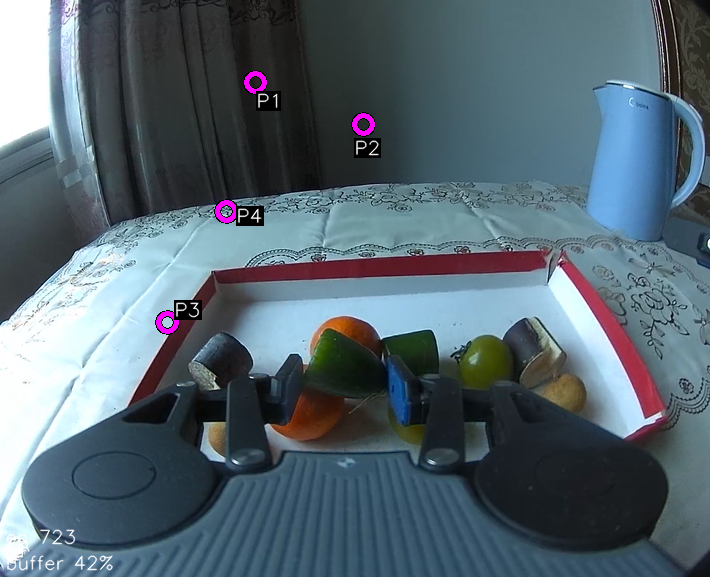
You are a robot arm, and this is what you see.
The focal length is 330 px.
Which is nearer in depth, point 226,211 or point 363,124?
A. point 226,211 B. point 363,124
A.
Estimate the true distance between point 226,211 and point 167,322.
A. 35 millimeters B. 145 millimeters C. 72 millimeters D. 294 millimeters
D.
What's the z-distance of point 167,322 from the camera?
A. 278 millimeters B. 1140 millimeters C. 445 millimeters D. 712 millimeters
A.
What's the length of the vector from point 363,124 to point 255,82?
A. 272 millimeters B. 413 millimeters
B.
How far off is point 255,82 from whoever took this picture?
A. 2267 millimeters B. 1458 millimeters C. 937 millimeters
C.
